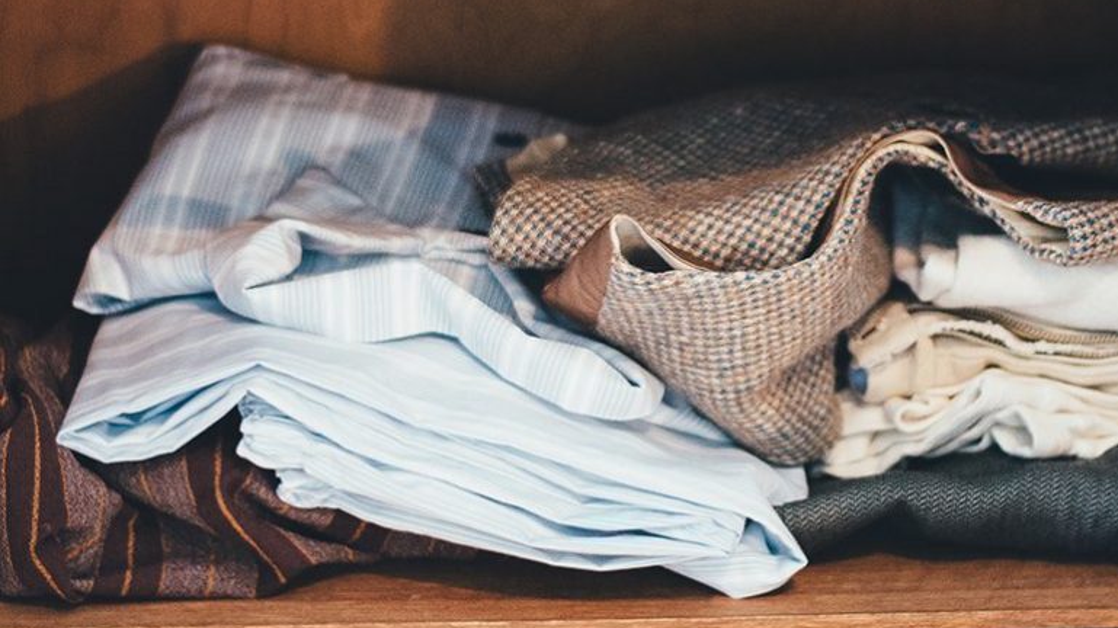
(1) What's the depth of the folded clothing pile near (388,343) in this frame? (Unit: feet)
Solution: 4.3 feet
(2) please estimate depth for the spot at (608,186)
(Unit: feet)
Solution: 4.4 feet
(3) Say the depth of the spot at (585,361). (Unit: feet)
Solution: 4.2 feet
(4) Is the spot at (702,128) out past 7 feet from the camera? Return a boolean.
Solution: false
(5) what is distance of the spot at (396,122) to the camera
(Unit: feet)
Solution: 4.8 feet
